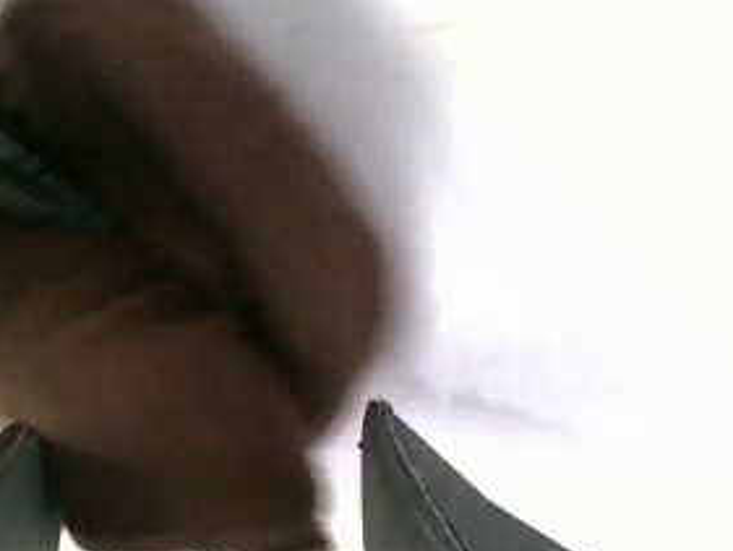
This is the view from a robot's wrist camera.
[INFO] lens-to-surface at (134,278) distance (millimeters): 145
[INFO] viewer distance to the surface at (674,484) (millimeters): 139
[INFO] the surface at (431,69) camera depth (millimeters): 131
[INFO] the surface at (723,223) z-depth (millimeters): 120
